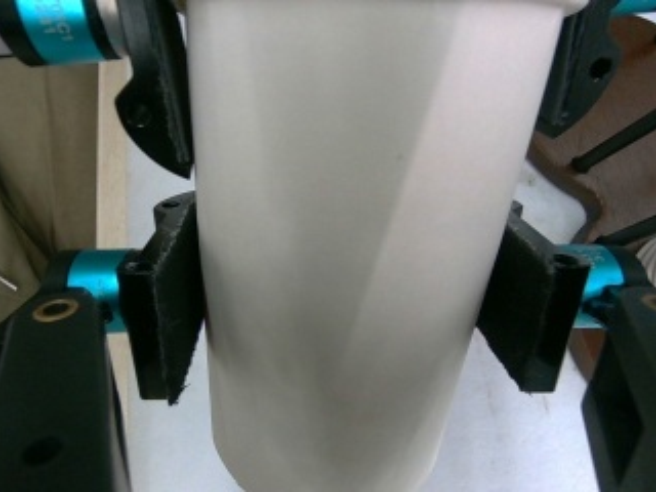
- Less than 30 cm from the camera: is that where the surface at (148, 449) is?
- Yep
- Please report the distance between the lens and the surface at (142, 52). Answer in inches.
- 2.3 in
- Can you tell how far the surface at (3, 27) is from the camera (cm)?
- 5.9 cm
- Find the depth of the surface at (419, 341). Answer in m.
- 0.062 m
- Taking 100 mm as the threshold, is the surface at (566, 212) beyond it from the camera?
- Yep
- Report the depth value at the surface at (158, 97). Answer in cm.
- 6.1 cm
